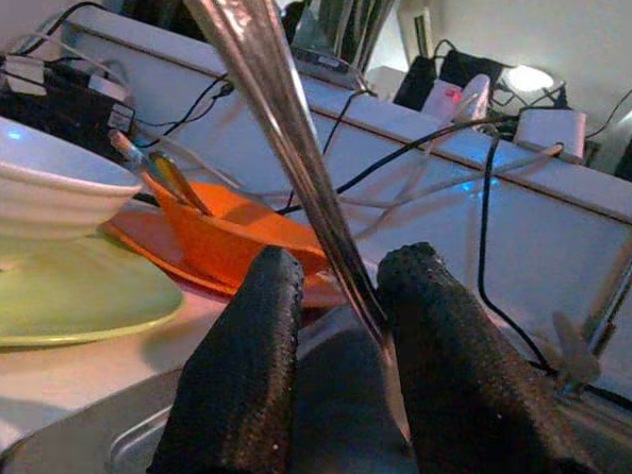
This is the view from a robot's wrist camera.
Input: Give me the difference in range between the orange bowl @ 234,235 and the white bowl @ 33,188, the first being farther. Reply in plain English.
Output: Subtracting the depth of the white bowl @ 33,188 from that of the orange bowl @ 234,235 gives 13.0 cm.
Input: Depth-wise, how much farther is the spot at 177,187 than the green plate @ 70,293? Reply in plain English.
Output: The difference in camera distance, the spot at 177,187 minus the green plate @ 70,293, is 6.0 cm.
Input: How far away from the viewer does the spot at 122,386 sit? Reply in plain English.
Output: In this image, the depth of the spot at 122,386 is roughly 17.6 cm.
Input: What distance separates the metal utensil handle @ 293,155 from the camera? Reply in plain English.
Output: The range from the camera to the metal utensil handle @ 293,155 is 7.6 cm.
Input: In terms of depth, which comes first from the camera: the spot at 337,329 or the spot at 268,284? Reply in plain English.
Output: Between the spot at 268,284 and the spot at 337,329, the nearer to the camera turns out to be the spot at 268,284.
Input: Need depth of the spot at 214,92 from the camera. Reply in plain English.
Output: From the lens, the spot at 214,92 is about 62.0 cm away.
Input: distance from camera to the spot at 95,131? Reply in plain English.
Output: The camera's distance to the spot at 95,131 comes out to 58.8 cm.
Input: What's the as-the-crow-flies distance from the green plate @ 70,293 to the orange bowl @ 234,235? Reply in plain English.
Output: A straight line from the green plate @ 70,293 to the orange bowl @ 234,235 would be 10.9 cm long.
